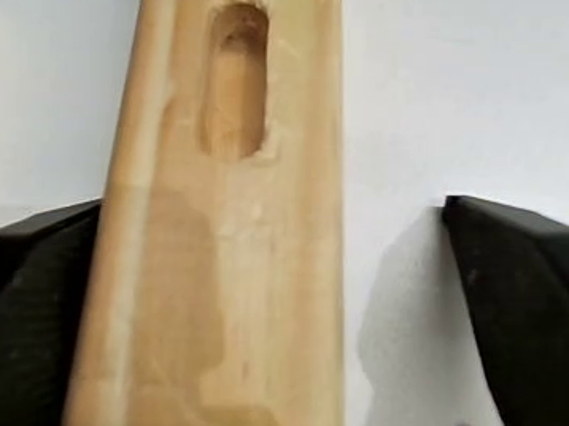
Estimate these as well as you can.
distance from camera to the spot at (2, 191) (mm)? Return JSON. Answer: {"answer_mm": 108}
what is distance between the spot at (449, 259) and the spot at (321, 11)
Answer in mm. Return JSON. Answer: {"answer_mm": 55}
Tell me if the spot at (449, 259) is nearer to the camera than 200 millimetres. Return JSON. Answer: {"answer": true}
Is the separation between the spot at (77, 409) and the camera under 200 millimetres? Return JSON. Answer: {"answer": true}
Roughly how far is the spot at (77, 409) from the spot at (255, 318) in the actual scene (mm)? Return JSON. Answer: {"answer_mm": 26}
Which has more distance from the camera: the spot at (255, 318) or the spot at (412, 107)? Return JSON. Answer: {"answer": "spot at (412, 107)"}
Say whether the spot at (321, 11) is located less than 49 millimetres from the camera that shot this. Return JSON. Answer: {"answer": false}
